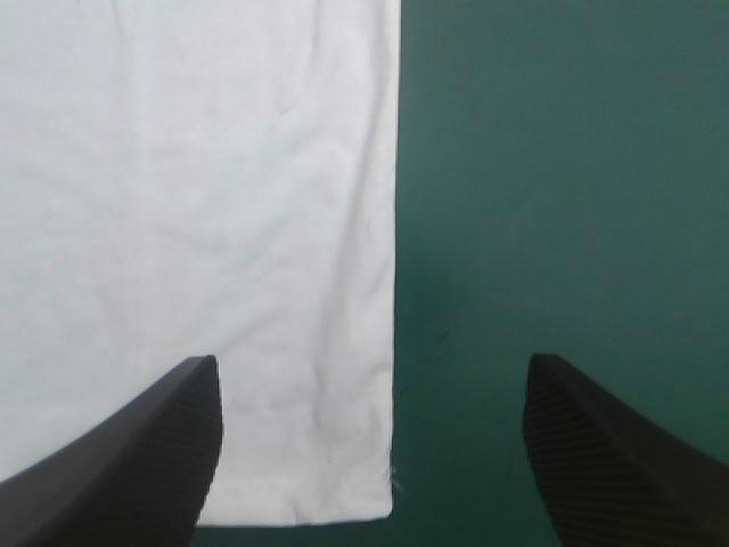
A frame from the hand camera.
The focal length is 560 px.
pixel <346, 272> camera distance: 26.6 cm
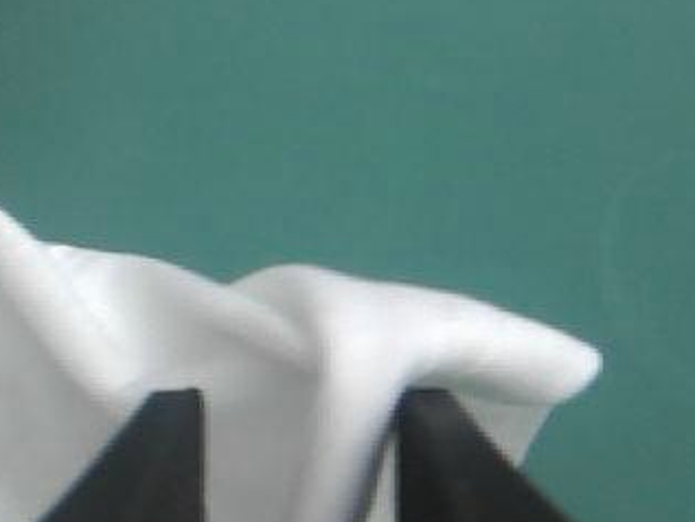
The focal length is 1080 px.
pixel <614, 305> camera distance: 25.7 cm
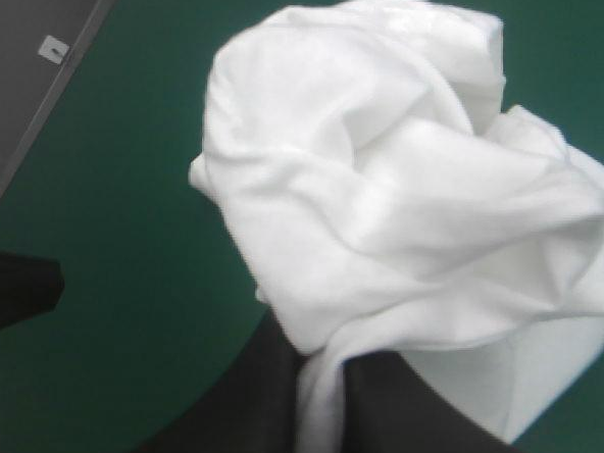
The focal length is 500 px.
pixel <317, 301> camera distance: 8.7 cm
